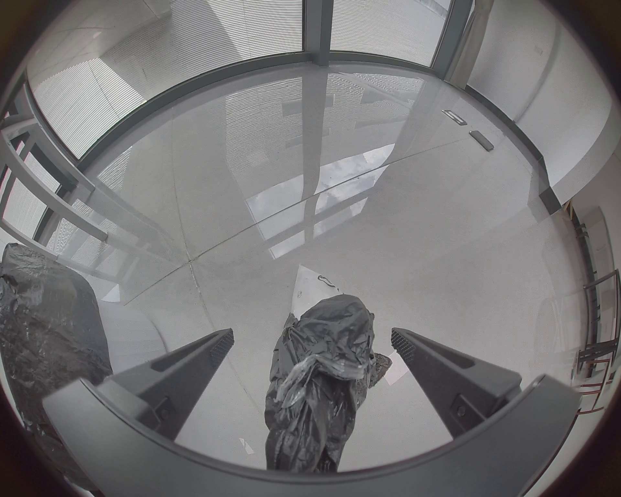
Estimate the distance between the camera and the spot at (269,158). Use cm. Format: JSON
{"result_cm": 31.8}
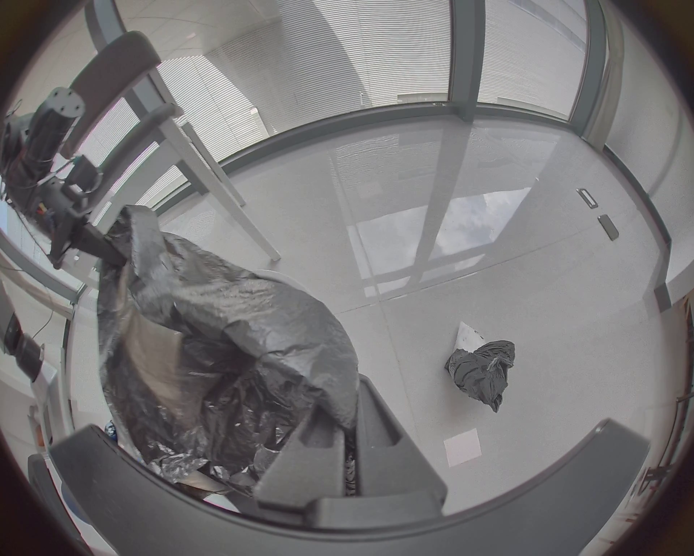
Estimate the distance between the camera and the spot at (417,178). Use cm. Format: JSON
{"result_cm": 56.7}
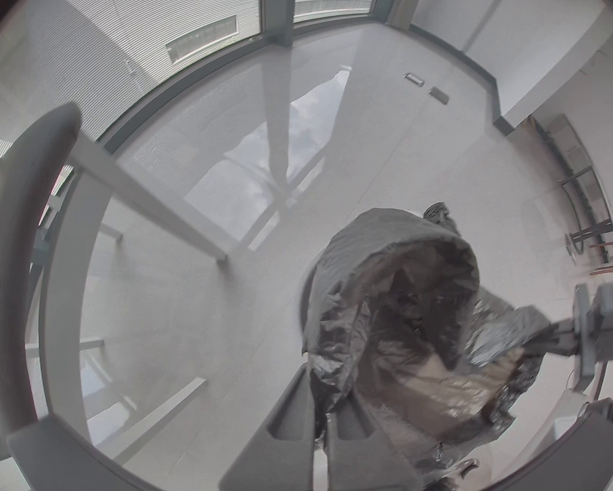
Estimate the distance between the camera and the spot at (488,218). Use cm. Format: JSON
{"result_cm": 60.3}
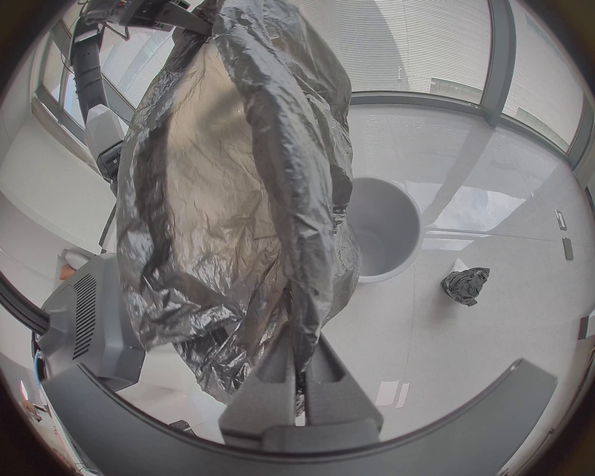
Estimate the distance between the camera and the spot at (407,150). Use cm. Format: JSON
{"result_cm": 58.5}
